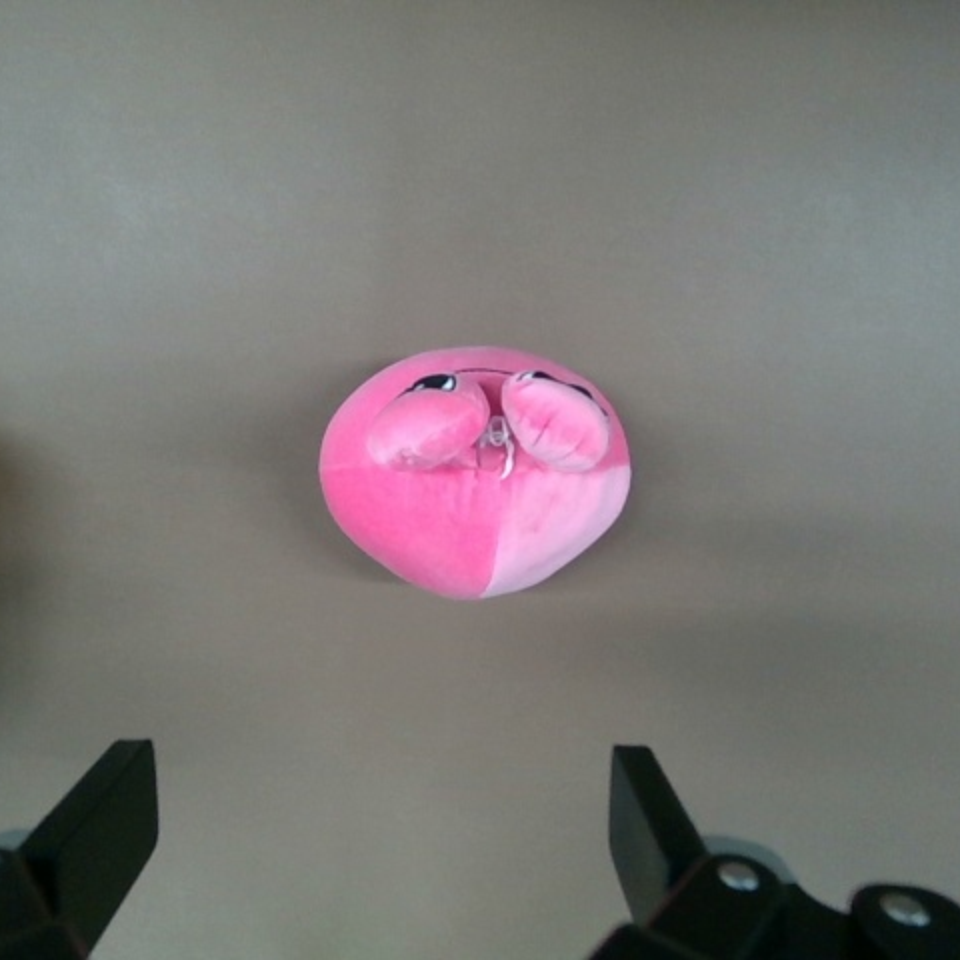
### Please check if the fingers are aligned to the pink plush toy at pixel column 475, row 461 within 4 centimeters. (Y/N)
N

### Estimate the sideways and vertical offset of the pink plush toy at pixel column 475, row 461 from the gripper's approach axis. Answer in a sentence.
It's 2.8 centimeters to the right and 4.5 centimeters up in the gripper's frame.

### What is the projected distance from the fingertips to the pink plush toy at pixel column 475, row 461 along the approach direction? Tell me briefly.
21.9 centimeters ahead.

